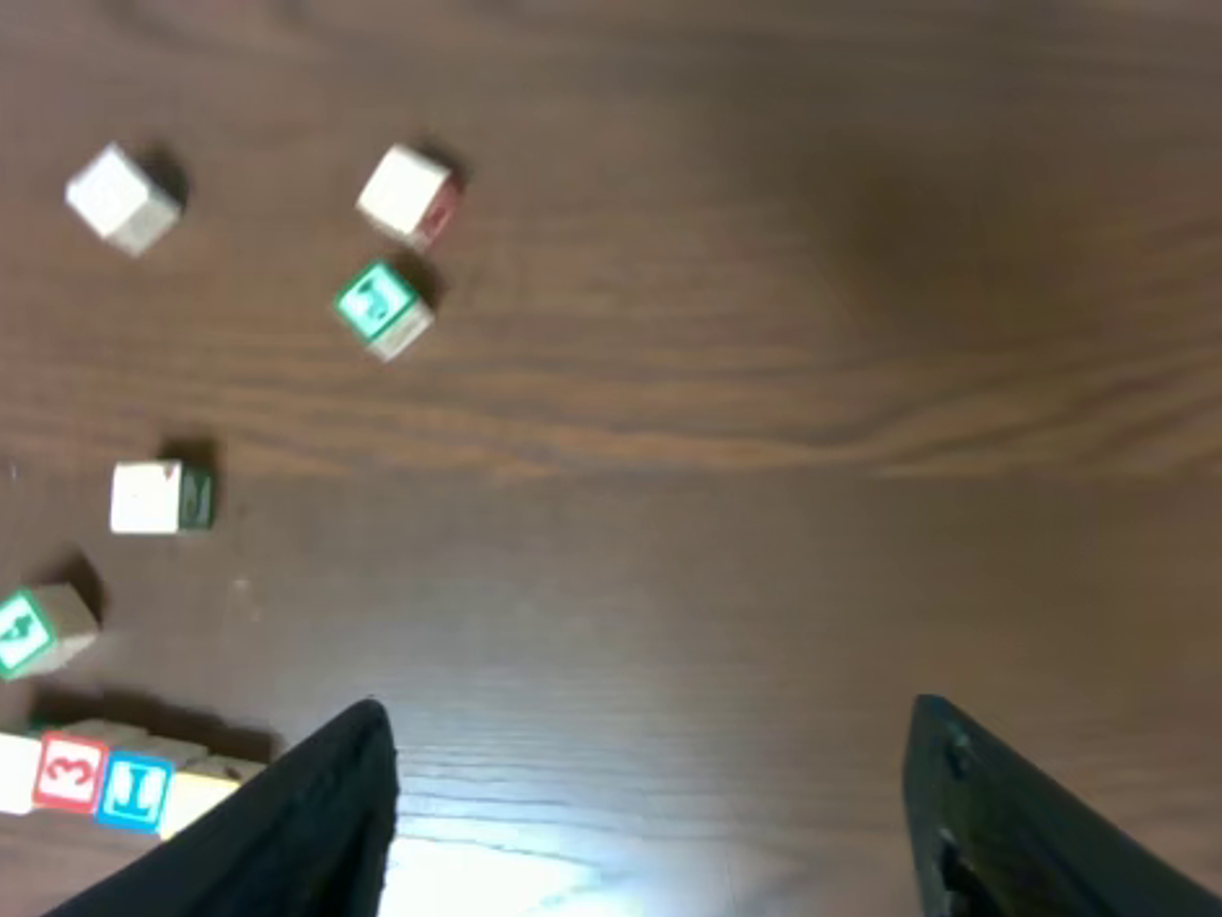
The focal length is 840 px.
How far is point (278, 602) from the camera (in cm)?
39.5
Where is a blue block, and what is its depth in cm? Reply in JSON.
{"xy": [138, 775], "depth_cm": 35.8}
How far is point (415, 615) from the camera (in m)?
0.393
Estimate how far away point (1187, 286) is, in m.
0.403
